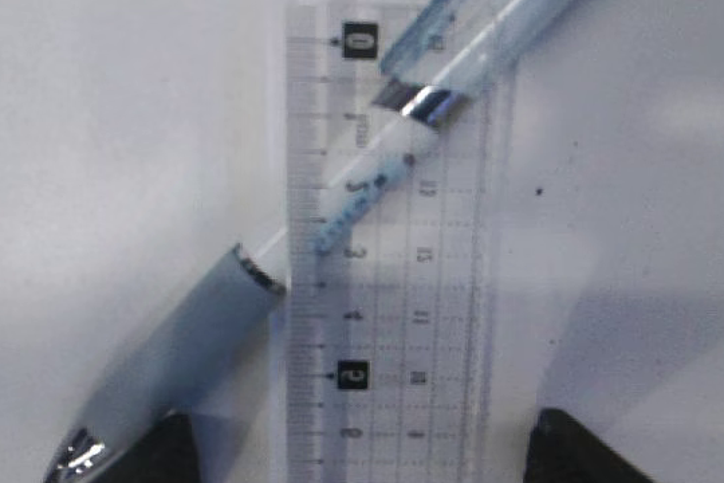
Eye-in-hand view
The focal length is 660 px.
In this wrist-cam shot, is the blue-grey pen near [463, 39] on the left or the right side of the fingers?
Right.
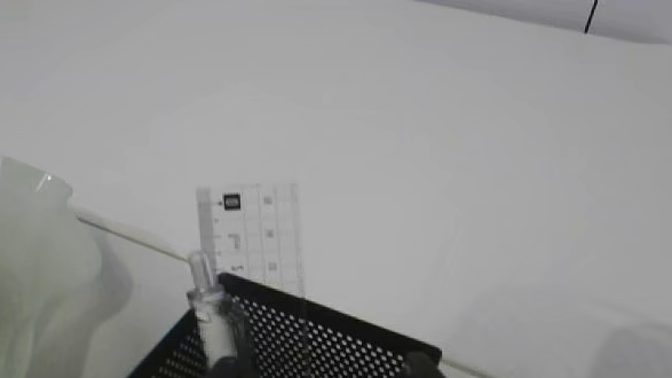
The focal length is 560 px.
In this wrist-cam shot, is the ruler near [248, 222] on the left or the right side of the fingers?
Left.
